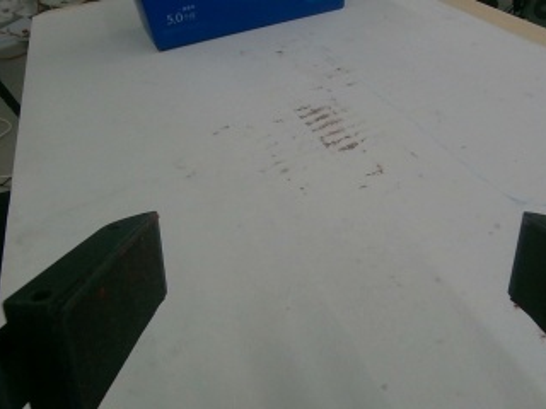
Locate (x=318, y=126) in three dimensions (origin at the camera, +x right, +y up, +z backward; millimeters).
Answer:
(43, 73, -348)

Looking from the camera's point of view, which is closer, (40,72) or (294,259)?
(294,259)

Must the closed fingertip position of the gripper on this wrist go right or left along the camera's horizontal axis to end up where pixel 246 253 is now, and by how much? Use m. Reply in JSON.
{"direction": "left", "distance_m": 0.036}

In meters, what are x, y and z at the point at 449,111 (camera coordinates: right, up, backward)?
(0.166, 0.088, -0.337)

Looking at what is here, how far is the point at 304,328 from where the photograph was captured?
21.8 cm

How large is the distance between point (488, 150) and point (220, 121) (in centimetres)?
24.8

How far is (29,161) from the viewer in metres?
0.381

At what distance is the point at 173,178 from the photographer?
0.331m

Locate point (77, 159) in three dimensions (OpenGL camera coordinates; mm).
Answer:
(-187, 44, -372)

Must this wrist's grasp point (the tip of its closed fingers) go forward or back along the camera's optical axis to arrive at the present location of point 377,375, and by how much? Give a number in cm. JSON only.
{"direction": "forward", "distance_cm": 8.1}

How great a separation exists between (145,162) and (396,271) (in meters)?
0.244

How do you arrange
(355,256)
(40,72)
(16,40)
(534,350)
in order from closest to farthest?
(534,350) → (355,256) → (40,72) → (16,40)

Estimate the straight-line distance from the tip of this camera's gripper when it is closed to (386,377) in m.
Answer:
0.124

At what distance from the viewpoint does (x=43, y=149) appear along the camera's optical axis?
39.3 cm

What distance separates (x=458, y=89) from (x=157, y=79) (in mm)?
343

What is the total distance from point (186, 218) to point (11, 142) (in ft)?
6.020

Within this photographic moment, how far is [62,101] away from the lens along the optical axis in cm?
45.9

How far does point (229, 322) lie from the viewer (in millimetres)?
229

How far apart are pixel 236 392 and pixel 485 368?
13.2cm

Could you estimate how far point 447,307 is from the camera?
0.691 feet

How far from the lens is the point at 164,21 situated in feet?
1.627

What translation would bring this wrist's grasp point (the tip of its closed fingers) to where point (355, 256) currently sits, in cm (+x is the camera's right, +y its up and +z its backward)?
(3.8, -2.8, -13.4)

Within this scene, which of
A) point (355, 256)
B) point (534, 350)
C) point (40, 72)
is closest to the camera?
point (534, 350)

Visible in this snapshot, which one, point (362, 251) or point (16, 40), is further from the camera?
point (16, 40)

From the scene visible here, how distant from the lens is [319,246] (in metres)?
0.256

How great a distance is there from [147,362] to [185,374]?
0.081ft
